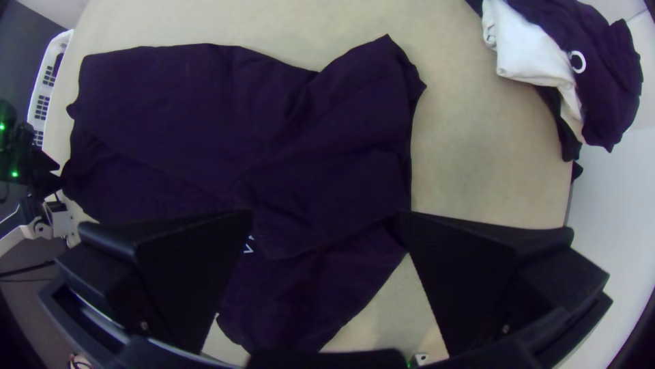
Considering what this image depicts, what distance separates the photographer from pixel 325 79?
0.661 ft

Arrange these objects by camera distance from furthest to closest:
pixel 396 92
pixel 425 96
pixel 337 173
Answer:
pixel 425 96 → pixel 337 173 → pixel 396 92

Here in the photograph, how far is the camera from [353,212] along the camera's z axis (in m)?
0.206

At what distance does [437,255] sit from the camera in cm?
7.4

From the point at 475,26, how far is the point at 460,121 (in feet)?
0.499

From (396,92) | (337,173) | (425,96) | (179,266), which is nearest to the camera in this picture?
(179,266)

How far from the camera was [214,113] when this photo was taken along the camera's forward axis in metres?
0.237

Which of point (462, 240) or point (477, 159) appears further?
point (477, 159)

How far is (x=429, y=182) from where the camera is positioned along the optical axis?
0.236 m

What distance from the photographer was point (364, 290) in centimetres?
22.3

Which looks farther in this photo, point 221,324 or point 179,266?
point 221,324

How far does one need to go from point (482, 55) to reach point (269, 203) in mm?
316

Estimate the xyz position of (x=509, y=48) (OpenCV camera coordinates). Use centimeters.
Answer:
(20.7, -12.3, 18.6)

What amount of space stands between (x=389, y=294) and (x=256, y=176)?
20.0 centimetres

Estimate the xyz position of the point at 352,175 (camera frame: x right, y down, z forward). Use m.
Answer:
(0.022, 0.018, 0.214)

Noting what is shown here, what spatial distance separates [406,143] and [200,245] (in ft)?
0.670

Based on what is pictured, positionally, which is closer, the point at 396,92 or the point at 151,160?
the point at 396,92

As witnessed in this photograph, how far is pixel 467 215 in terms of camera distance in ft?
0.764

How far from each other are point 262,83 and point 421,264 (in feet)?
0.668

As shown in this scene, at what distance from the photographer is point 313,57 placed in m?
0.246

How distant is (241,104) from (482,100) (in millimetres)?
282

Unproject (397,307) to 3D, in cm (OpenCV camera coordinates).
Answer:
(8.3, 18.1, 23.1)

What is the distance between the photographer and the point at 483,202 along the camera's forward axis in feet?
0.763
